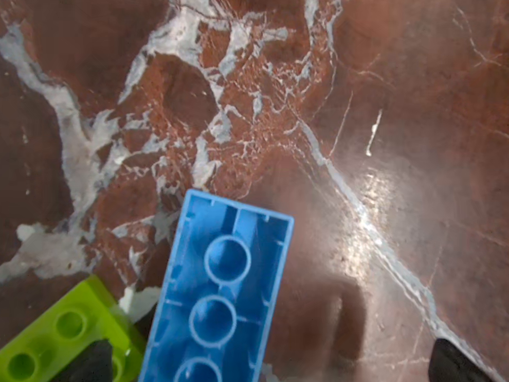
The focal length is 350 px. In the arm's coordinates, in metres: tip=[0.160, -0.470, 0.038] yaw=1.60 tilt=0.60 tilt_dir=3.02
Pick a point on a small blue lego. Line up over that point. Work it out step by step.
Small blue lego: pixel (198, 380)
Going straight down, the gripper lands at: (266, 358)
Offset right in the image ≈ -0.019 m
Offset up in the image ≈ -0.006 m
Image right, in the arm's axes = (cos(yaw), sin(yaw)) = (cos(1.60), sin(1.60)) = (-0.029, 1.000)
Image up, in the arm's axes = (-sin(yaw), cos(yaw)) = (-1.000, -0.029)
Move = offset right × image right + offset up × image up = -0.019 × (-0.029, 1.000) + (-0.006) × (-1.000, -0.029) = (0.007, -0.019) m
New position = tip + move = (0.160, -0.470) + (0.007, -0.019) = (0.167, -0.489) m
Length of the move = √(0.007² + (-0.019)²) = 0.02025 m
Lined up before the move (within 0.02 m)? 0.02025 ≥ 0.02, so no
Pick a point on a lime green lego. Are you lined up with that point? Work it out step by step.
Lime green lego: pixel (85, 317)
Going straight down, the gripper lands at: (266, 358)
Offset right in the image ≈ -0.053 m
Offset up in the image ≈ 0.009 m
Image right, in the arm's axes = (cos(yaw), sin(yaw)) = (cos(1.60), sin(1.60)) = (-0.029, 1.000)
Image up, in the arm's axes = (-sin(yaw), cos(yaw)) = (-1.000, -0.029)
Move = offset right × image right + offset up × image up = -0.053 × (-0.029, 1.000) + 0.009 × (-1.000, -0.029) = (-0.007, -0.053) m
New position = tip + move = (0.160, -0.470) + (-0.007, -0.053) = (0.153, -0.523) m
Length of the move = √((-0.007)² + (-0.053)²) = 0.053 m
Lined up (within 0.02 m)? 0.053 ≥ 0.02, so no
